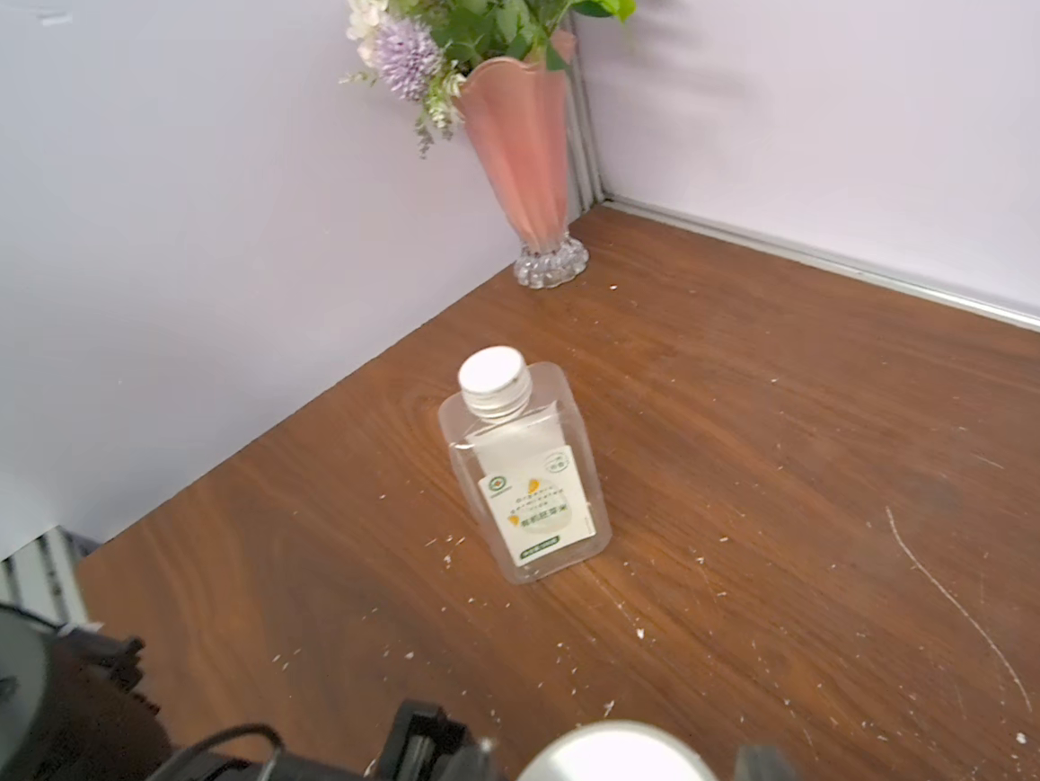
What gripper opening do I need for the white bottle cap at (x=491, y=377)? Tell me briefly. Maybe 4.0 cm.
